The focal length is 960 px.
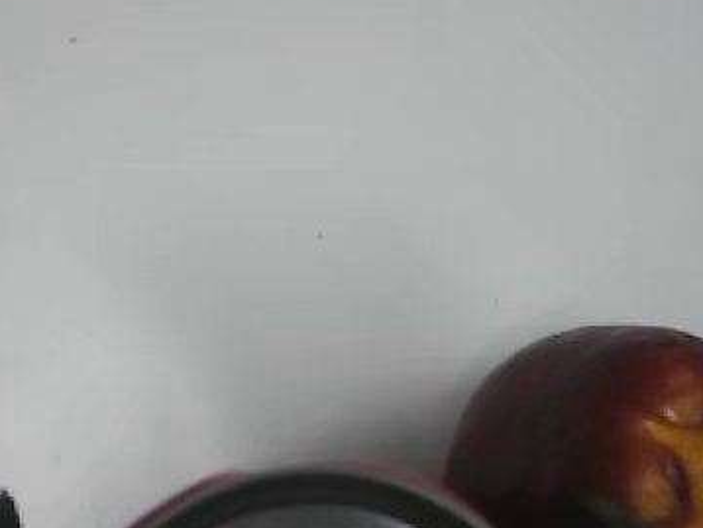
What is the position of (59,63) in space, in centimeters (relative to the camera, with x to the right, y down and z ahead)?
(-7.5, -5.1, 24.5)

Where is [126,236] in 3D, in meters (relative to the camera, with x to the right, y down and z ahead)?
(-0.056, -0.007, 0.237)

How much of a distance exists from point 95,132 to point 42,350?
2.24 inches

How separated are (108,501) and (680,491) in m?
0.129

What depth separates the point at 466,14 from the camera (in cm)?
26.2

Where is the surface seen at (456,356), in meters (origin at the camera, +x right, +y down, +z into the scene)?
(0.026, 0.023, 0.240)

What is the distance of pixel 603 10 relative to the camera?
0.876 feet

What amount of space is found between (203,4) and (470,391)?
121 millimetres

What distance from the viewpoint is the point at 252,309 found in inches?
9.33

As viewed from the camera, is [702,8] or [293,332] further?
[702,8]

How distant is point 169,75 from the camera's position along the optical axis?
24.8 cm

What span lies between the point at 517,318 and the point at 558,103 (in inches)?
2.31

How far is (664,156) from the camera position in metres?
0.260

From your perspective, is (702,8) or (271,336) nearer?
(271,336)

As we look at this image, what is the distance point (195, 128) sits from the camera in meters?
0.246

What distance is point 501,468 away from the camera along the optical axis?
18.2 cm

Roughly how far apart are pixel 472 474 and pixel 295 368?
60 millimetres

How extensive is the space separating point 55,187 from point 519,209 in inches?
4.62

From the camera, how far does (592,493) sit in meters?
0.158

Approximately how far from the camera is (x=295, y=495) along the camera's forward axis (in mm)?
89
